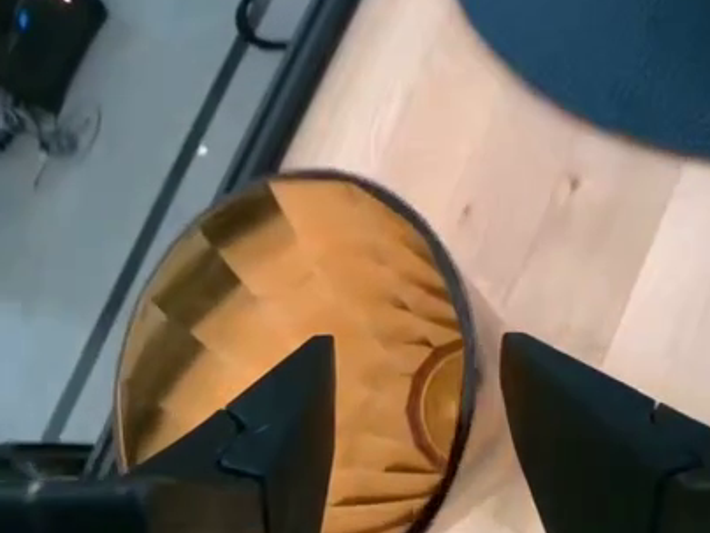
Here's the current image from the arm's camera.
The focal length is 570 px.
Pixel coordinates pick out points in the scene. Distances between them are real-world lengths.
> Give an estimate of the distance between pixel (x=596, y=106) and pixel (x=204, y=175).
I get 1.46 m.
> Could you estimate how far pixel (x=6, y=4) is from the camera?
It's 1.93 m away.
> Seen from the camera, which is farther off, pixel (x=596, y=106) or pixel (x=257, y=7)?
It would be pixel (x=257, y=7).
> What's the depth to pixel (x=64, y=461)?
The camera is 0.32 m from pixel (x=64, y=461).
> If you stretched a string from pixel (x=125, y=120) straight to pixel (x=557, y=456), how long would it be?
Roughly 2.00 m in a straight line.
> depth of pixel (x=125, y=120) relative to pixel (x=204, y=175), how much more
The gap is 0.26 m.
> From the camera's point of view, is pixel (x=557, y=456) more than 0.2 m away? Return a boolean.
false
